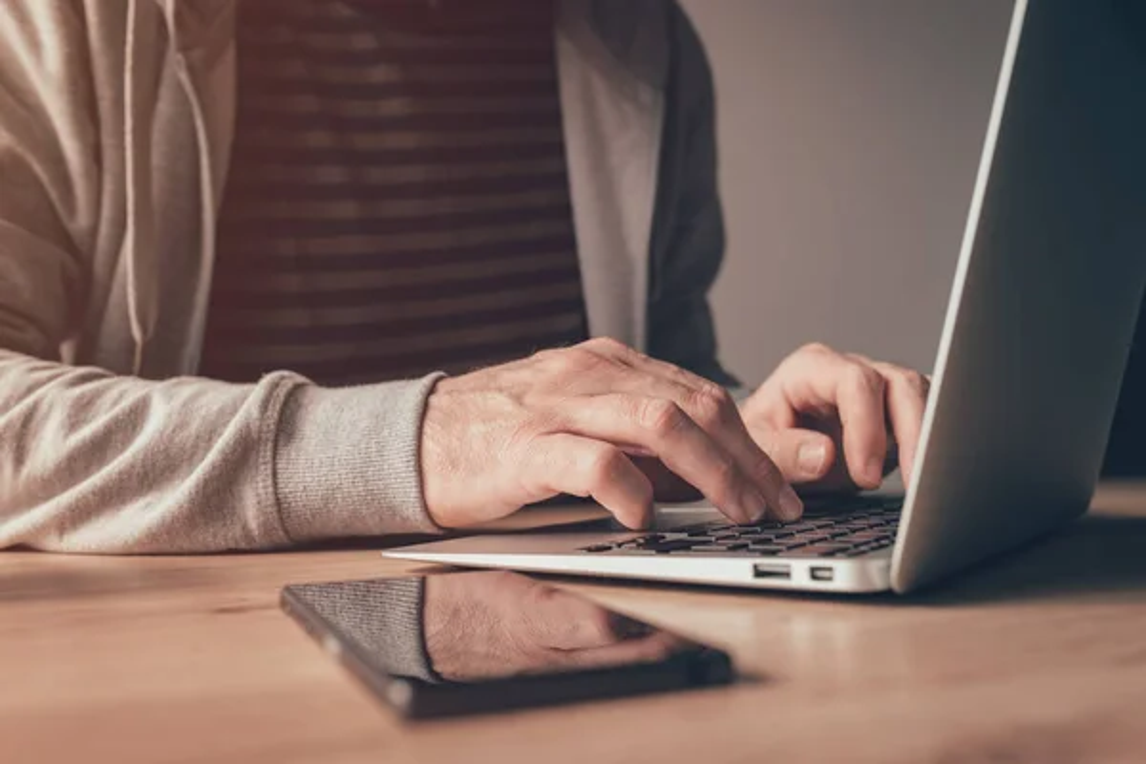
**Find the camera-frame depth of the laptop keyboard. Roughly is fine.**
0.71 metres

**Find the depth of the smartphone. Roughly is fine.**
0.57 metres

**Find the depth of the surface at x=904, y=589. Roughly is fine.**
0.65 metres

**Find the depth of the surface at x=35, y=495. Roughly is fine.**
0.86 metres

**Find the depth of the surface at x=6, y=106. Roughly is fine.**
1.06 metres

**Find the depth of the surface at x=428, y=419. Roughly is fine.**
0.83 metres

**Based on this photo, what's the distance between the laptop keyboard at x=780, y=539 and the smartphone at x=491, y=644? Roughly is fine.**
0.17 metres

